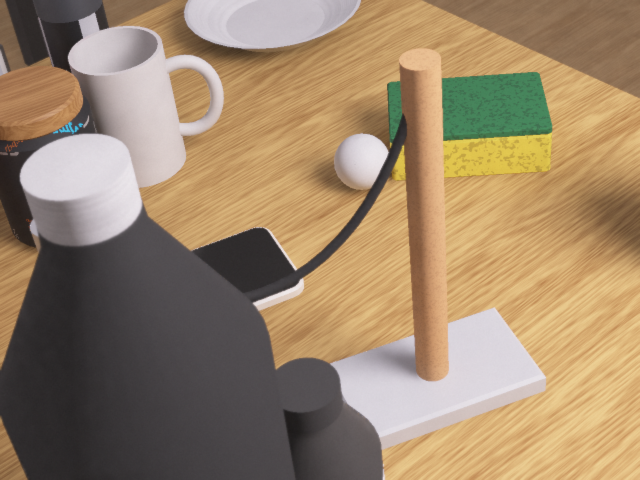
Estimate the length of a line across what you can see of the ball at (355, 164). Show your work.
Actual span ≈ 3.8 cm
Opposite edges: (346, 184), (370, 135)
Span in pixels = √((370 - 346)² + (184 - 135)²) = 55 px
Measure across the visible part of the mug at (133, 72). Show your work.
Actual span ≈ 9.7 cm
Opposite edges: (102, 30), (182, 137)
Span in pixels = √((182 - 102)² + (137 - 30)²) = 134 px
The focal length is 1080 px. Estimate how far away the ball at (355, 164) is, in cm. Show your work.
Depth = focal length · actual span / span in pixels = 1080 · 3.8 / 55 = 74.6 cm
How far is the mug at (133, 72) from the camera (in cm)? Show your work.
Depth = focal length · actual span / span in pixels = 1080 · 9.7 / 134 = 78.2 cm
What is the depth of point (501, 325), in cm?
64.4
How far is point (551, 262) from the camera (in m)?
0.703
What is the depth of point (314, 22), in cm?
96.0
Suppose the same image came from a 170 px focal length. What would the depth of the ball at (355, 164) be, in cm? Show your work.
Depth = focal length · actual span / span in pixels = 170 · 3.8 / 55 = 11.7 cm
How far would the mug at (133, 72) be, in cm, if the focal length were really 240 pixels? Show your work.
Depth = focal length · actual span / span in pixels = 240 · 9.7 / 134 = 17.4 cm
